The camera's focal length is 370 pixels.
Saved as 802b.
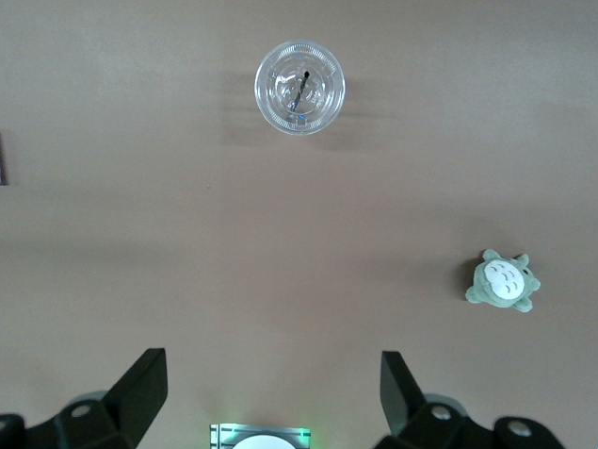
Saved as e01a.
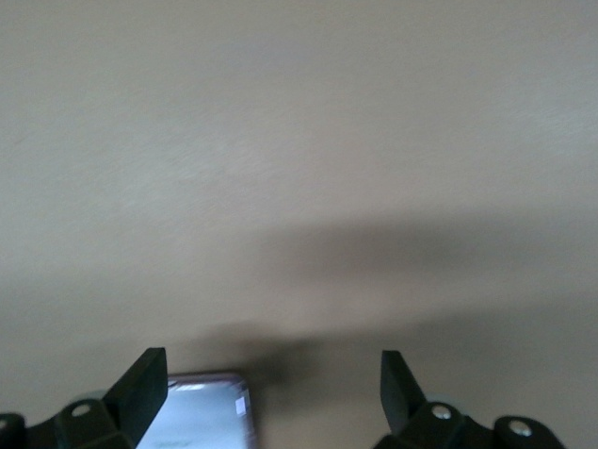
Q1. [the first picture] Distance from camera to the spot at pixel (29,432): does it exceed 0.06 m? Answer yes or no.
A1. Yes.

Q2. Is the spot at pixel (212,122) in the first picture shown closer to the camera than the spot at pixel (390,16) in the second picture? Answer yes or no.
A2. No.

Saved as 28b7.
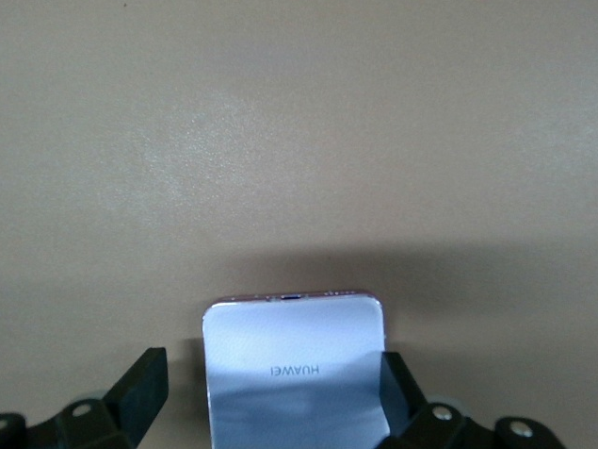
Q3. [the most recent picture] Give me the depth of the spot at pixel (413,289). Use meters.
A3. About 0.162 m.

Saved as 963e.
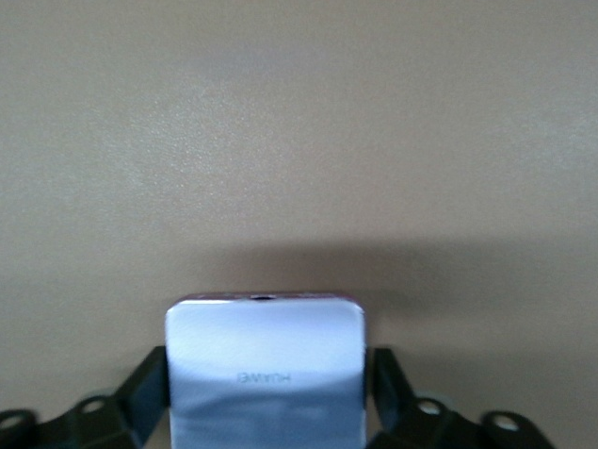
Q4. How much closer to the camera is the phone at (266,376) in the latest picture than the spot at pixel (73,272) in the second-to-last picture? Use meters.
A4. 0.035 m.

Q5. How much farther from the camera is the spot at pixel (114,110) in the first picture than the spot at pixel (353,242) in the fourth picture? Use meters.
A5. 0.390 m.

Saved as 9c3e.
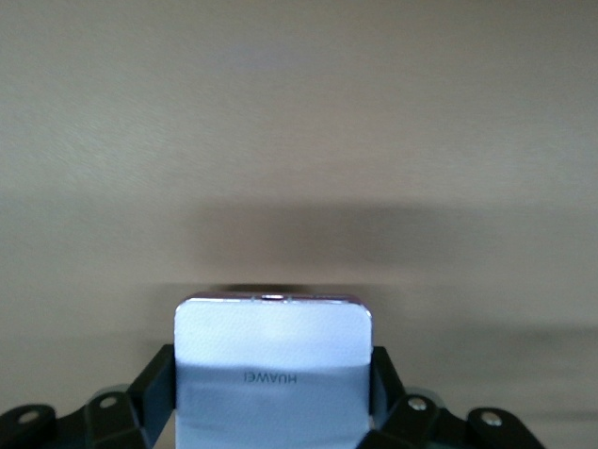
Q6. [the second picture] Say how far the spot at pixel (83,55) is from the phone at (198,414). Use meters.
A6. About 0.188 m.

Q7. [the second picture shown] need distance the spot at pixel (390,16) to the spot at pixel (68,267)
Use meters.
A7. About 0.208 m.

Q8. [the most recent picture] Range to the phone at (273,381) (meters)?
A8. About 0.132 m.

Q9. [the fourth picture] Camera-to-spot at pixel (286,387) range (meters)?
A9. About 0.131 m.

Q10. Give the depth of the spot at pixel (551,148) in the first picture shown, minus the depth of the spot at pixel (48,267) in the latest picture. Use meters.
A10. 0.385 m.

